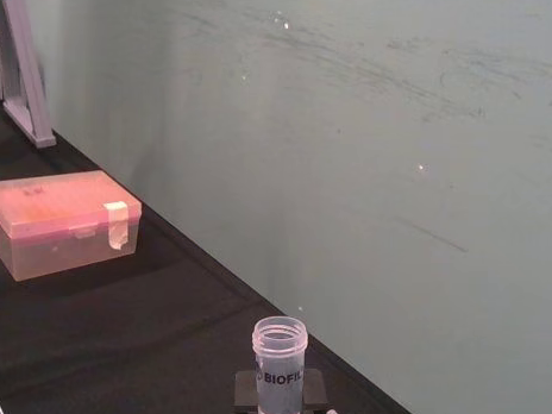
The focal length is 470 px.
How far off is pixel column 407, row 249 from whoever took this picture? [centimeters]
=> 72.2 cm
distance from camera to pixel column 19, row 39? [centimeters]
=> 57.5 cm
Which is at less depth: pixel column 319, row 188 or pixel column 176, row 140?
=> Pixel column 319, row 188
Find the depth of pixel column 352, row 245. [centimeters]
=> 79.0 cm
I want to know how far pixel column 126, row 44 is from the camera. [centimeters]
=> 112.4 cm
